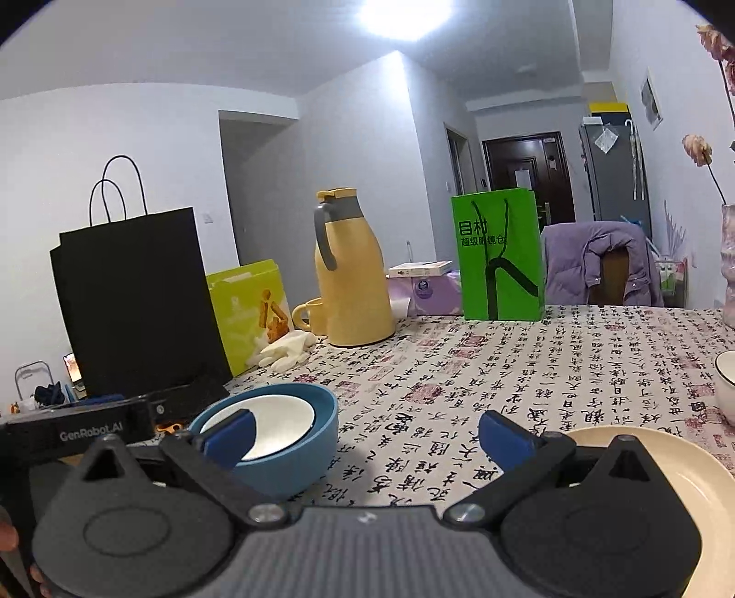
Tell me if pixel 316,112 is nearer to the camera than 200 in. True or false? True.
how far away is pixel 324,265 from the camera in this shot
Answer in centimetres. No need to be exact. Approximately 66 cm.
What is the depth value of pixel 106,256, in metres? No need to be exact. Roughly 0.40 m.
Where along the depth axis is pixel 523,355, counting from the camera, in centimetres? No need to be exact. 51 cm, roughly.
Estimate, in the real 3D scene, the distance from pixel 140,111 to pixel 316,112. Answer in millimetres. Approximately 1901 mm.
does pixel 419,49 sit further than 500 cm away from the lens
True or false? False.
